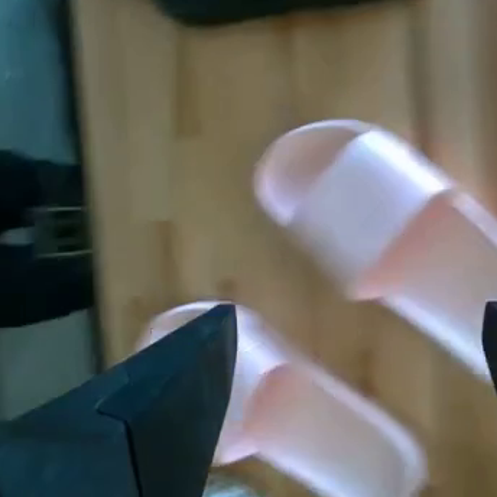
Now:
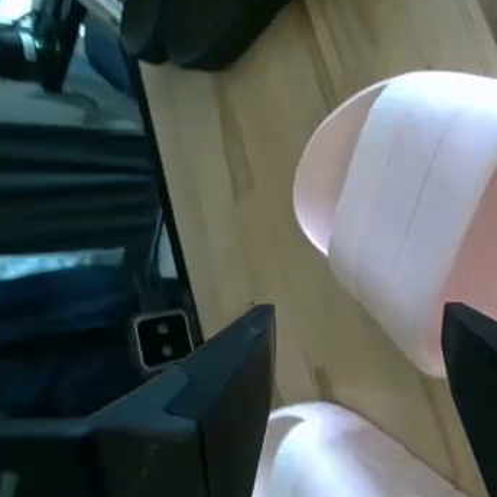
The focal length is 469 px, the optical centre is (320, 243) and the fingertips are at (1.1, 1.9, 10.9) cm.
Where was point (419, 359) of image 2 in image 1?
[349, 290]
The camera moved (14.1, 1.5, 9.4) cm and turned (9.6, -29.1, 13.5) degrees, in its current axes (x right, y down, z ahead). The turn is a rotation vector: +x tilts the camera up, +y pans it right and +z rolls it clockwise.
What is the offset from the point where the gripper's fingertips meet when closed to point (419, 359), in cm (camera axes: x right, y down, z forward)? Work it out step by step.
Match in image 1: (349, 290)
Lens distortion: small
Without the rotation = (349, 290) rotated by (-9.6, 29.1, -13.5) degrees = (649, 347)
Disparity in x = 649 - 419 = 230 px
Pixels from centre = 649 - 320 = 329 px
Depth = (focal length * move right - pixels from centre * move ahead) / disparity = (469 * 14.1 - 329 * 9.4) / 230 = (6612.9 - 3092.6) / 230 = 3520.3 / 230 = 15.3 cm
Right of the camera = (x - centre x) * depth / focal length = (419 - 320) * 15.3 / 469 = 3.2 cm
Down from the camera = (y - centre y) * depth / focal length = (359 - 243) * 15.3 / 469 = 3.8 cm
From the fingertips = (right, down, depth) - fingertips = (3.2, 3.8, 15.3) - (1.1, 1.9, 10.9) = (2.1, 1.9, 4.4) cm
Between the fingers? no
